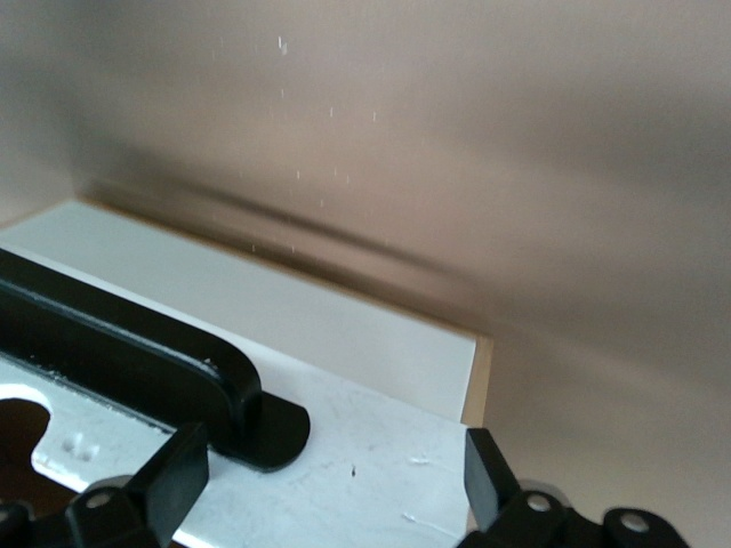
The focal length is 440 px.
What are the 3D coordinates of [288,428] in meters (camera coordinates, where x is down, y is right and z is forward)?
(0.057, -0.030, 0.164)

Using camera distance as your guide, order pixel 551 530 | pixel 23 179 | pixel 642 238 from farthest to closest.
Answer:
pixel 23 179
pixel 642 238
pixel 551 530

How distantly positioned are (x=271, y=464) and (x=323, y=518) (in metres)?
0.03

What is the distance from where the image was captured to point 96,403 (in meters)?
0.17

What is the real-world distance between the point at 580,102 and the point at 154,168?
10.41 inches

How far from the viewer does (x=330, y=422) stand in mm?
178

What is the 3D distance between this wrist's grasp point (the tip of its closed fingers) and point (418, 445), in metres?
0.03

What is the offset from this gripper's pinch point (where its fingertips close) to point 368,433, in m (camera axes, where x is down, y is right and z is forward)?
(0.004, 0.011, 0.014)

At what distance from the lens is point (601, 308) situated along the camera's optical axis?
0.26m

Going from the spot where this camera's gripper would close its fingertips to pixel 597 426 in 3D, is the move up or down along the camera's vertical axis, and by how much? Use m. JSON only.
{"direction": "down", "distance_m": 0.045}

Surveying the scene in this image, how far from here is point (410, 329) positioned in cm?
27.5

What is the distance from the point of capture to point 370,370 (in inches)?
9.46

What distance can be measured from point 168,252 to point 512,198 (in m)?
0.22

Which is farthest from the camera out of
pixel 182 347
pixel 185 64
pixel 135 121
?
pixel 135 121

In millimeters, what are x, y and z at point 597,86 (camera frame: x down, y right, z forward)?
(-86, 104, 199)

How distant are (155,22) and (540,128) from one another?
8.55 inches

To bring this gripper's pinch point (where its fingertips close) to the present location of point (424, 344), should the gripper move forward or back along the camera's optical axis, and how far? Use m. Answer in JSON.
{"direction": "forward", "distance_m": 0.102}

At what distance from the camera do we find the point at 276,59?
9.30 inches

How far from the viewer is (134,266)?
0.893 ft

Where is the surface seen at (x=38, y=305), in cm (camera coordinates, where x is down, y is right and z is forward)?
(1.1, -12.1, 16.0)

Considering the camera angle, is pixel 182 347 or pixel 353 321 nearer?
pixel 182 347

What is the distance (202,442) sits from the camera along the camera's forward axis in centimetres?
14.7

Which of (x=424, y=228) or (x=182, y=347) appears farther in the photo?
(x=424, y=228)

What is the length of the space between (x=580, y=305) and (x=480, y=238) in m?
0.07

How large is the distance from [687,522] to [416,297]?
0.27m

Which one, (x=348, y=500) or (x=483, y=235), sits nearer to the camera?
(x=348, y=500)

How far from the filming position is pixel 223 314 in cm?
25.3
